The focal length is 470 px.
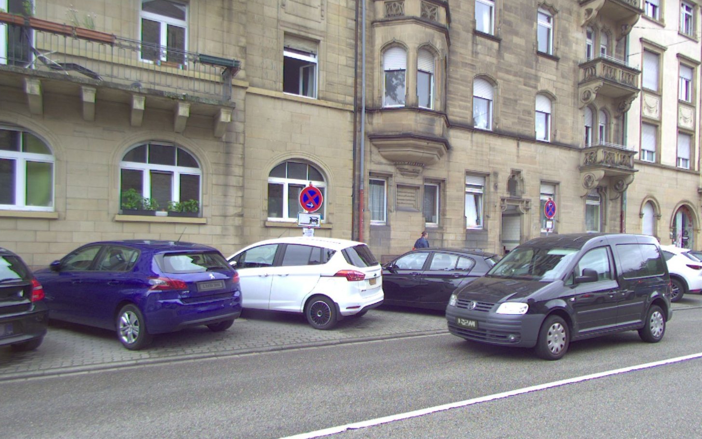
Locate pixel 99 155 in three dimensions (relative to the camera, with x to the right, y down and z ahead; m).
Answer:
(-6.06, -1.47, 11.85)

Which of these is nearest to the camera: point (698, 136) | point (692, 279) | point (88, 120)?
point (88, 120)

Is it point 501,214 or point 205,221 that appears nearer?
point 205,221

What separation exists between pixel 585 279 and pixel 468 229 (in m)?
11.1

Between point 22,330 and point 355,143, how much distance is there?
11169 millimetres

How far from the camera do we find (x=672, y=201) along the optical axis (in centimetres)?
2510

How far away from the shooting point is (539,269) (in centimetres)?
874

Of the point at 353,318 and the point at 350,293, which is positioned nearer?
the point at 350,293

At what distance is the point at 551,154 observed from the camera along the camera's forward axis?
801 inches

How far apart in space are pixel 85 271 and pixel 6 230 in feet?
16.6

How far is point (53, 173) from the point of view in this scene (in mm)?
11401

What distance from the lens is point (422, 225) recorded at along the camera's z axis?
1692 cm

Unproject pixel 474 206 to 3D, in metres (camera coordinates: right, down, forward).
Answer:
(5.03, -0.49, 19.06)

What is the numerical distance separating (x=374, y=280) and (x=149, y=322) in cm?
408

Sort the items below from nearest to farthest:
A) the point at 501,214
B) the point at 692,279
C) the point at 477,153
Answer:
the point at 692,279, the point at 477,153, the point at 501,214

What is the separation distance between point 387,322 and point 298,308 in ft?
5.75

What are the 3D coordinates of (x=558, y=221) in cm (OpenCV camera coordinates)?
(917, 9, 2053)

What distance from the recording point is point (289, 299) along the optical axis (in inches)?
341

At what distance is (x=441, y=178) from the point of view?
17.5 m

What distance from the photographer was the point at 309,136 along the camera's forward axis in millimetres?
14913

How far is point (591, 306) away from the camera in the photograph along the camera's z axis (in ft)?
22.9

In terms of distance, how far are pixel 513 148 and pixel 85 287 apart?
54.2 ft

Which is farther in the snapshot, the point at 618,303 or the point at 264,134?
the point at 264,134
